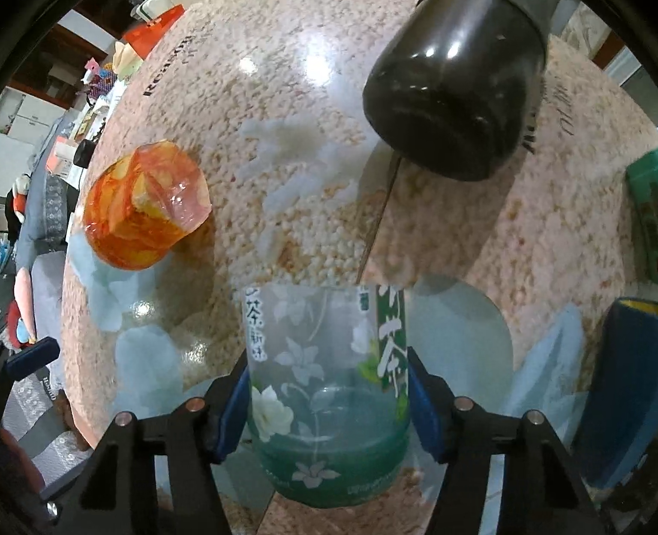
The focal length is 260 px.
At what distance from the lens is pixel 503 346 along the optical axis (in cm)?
11.2

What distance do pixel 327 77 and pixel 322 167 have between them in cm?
6.9

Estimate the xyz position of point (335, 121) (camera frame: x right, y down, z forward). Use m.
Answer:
(0.003, -0.084, 0.134)

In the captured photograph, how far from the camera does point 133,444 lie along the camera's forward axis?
47 mm

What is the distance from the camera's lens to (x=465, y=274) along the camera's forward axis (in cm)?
11.8

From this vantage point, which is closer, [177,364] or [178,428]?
[178,428]

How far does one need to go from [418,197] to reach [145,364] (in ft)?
0.716

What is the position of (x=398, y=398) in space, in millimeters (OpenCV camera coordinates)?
(22, 41, 73)

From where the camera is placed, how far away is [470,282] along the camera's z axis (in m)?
0.118

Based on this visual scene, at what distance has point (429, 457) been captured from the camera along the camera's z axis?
0.116m

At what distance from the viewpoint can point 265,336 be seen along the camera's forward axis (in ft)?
0.224

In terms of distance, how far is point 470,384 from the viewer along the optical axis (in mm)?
115

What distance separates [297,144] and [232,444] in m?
0.146

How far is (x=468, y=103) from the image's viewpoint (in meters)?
0.065

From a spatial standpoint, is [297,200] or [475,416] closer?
[475,416]

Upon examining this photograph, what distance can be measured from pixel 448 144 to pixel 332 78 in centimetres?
10.2
